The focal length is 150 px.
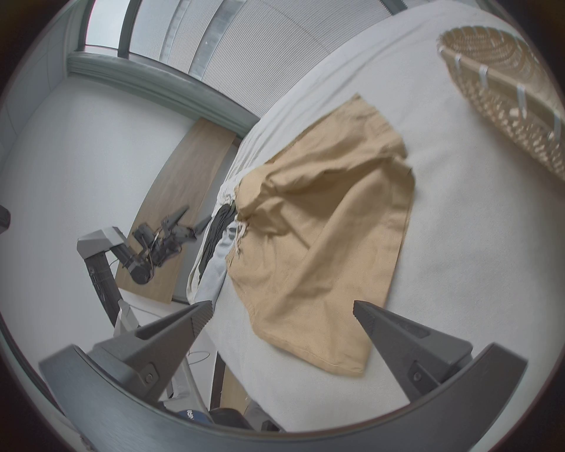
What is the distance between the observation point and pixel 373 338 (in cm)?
6.5

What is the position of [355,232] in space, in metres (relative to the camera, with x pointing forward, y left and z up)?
(0.157, -0.080, -0.006)

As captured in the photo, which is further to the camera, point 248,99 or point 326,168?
point 248,99

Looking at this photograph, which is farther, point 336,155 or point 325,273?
point 336,155

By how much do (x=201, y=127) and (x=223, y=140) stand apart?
0.778 feet

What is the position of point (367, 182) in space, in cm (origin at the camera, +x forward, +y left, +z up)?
(15.1, -9.4, 4.9)

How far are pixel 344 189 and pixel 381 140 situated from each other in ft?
0.306

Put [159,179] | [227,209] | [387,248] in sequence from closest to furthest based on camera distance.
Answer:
1. [387,248]
2. [227,209]
3. [159,179]

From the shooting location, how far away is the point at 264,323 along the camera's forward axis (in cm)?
18.3

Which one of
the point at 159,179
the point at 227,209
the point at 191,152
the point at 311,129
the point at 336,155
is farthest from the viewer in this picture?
the point at 191,152

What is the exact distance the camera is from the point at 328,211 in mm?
218

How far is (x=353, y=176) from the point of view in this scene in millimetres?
171

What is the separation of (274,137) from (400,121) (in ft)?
1.644

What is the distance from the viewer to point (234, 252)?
43.0cm

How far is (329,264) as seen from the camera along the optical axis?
0.165 metres

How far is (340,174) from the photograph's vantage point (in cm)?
17.8

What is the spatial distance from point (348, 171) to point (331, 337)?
19.3 cm

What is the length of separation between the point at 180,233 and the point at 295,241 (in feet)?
1.063

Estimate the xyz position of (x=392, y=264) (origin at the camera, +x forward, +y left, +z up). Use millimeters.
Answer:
(125, -107, -37)

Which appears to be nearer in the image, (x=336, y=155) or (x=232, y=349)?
(x=336, y=155)

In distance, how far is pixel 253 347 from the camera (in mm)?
236

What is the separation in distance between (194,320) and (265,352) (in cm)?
21.3

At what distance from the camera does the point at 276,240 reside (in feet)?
0.937
